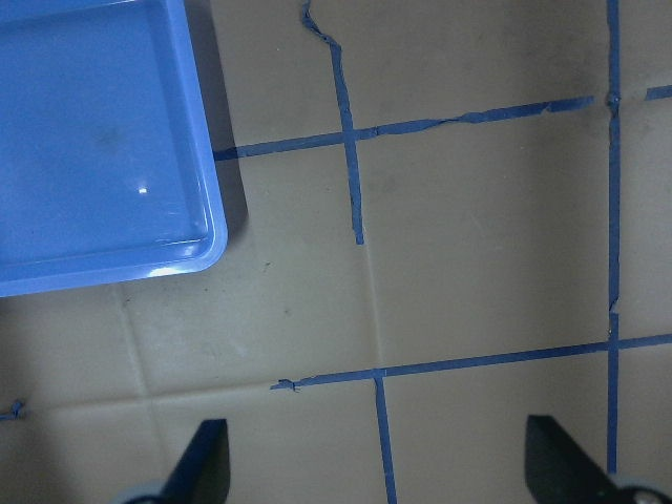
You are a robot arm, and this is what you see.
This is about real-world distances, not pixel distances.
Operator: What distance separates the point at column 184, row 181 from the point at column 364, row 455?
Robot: 13.5 inches
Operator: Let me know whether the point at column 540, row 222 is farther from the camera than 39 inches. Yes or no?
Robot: no
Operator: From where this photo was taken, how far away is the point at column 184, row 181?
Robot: 17.9 inches
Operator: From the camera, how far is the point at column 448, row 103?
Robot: 17.1 inches
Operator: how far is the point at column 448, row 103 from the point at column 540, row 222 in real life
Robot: 5.6 inches
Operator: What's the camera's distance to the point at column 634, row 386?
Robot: 19.8 inches
